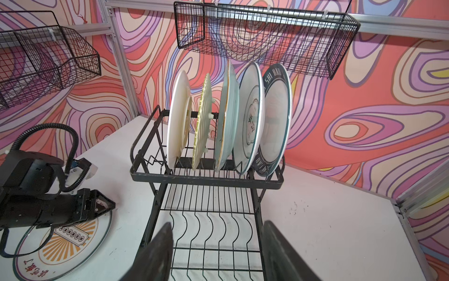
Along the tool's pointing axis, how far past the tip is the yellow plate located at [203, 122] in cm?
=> 16.5 cm.
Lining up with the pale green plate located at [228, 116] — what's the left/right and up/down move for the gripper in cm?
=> Right: 2.1 cm, up: 1.6 cm.
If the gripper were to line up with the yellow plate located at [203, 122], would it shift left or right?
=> Left.
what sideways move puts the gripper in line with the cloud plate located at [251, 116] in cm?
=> Right: 7.6 cm.
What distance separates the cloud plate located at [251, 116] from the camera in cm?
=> 31.4 cm.
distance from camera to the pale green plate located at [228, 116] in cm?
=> 21.9 cm.
